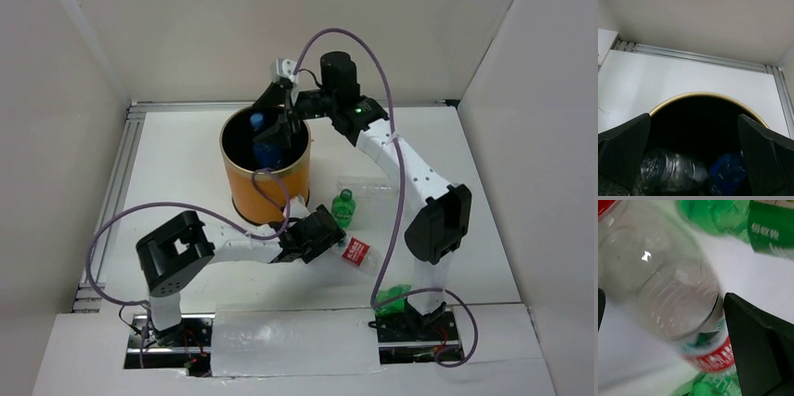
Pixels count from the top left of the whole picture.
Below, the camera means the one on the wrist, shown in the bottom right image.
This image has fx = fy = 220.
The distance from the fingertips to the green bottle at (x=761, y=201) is 82 millimeters.
